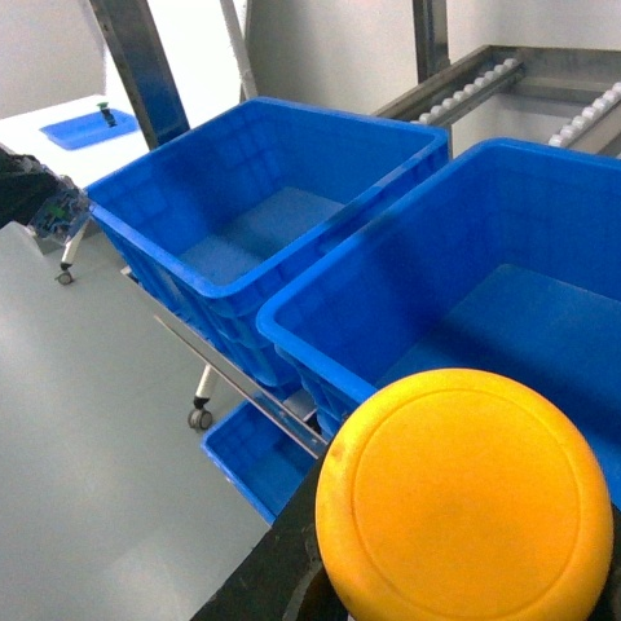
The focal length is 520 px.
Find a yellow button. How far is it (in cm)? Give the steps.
Position in the image: (466, 498)
Opposite edges: (316, 494), (608, 494)
Size in the image = 608 − 316 = 292 px
True size ≈ 3.8 cm
Distance from the camera = focal length × true size ÷ size in the image = 520 × 3.8 ÷ 292 = 6.8 cm
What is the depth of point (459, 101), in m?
1.055
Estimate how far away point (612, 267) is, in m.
0.519
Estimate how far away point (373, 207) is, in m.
0.528
